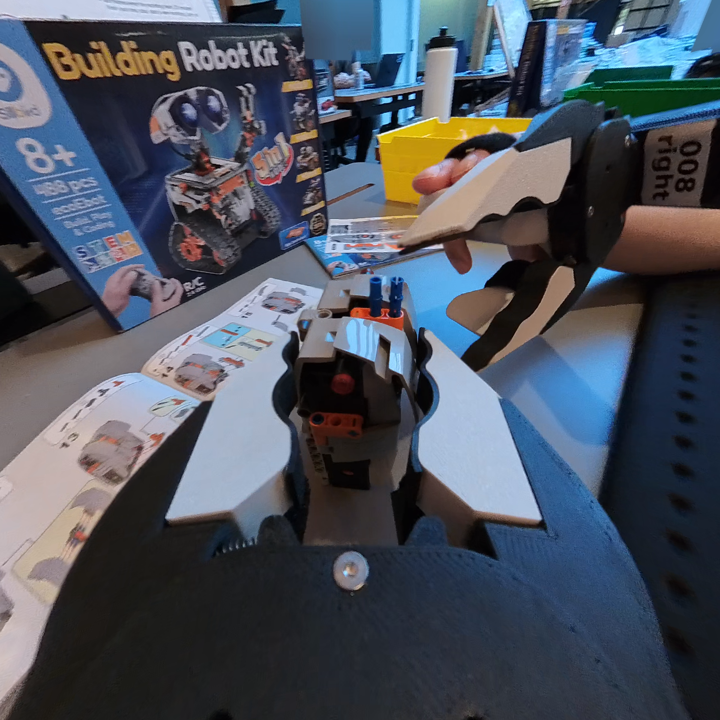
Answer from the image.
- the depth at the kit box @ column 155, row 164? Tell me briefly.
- Maybe 279 millimeters.
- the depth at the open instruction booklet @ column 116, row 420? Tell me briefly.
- Maybe 216 millimeters.
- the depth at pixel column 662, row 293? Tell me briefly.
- Maybe 288 millimeters.
